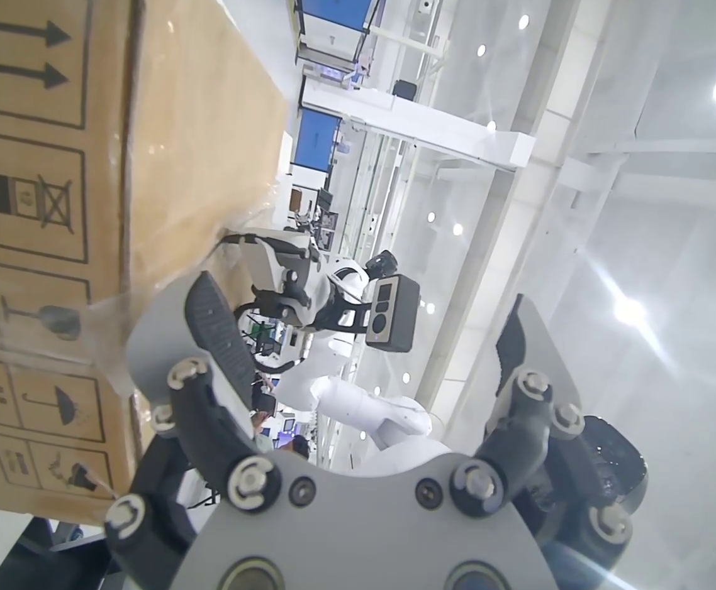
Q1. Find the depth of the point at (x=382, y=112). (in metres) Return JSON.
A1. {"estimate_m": 4.8}

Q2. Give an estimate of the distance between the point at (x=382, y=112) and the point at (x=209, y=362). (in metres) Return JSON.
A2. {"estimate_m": 5.7}

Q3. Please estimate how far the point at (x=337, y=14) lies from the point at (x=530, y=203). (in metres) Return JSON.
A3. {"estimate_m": 4.0}

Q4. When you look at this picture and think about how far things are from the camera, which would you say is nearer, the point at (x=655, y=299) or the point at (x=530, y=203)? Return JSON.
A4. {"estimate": "point at (x=655, y=299)"}

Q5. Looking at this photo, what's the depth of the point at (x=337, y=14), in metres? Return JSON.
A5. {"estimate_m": 3.4}

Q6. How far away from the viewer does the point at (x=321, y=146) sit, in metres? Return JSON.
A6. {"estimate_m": 5.5}

